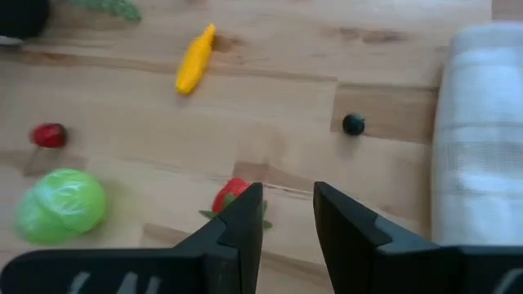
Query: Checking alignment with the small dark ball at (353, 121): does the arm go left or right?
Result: Right, that's it.
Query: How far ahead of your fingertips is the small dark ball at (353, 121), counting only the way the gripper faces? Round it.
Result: 8 centimetres from the fingertips.
